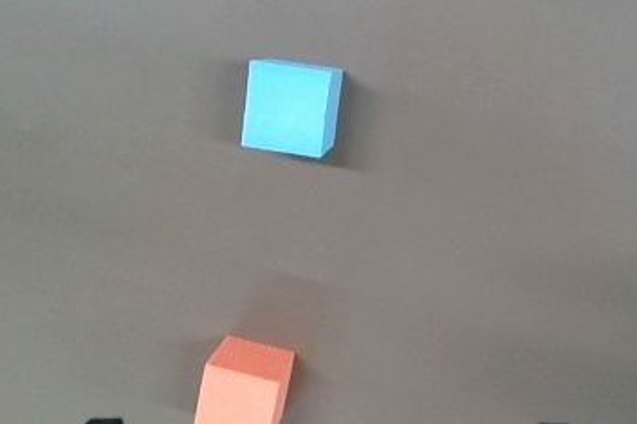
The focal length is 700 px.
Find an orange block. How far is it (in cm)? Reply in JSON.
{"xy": [248, 372], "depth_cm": 54.4}
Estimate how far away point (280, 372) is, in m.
0.557
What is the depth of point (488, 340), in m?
0.574
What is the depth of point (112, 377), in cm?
60.8
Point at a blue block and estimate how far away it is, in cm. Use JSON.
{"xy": [293, 96], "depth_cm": 48.4}
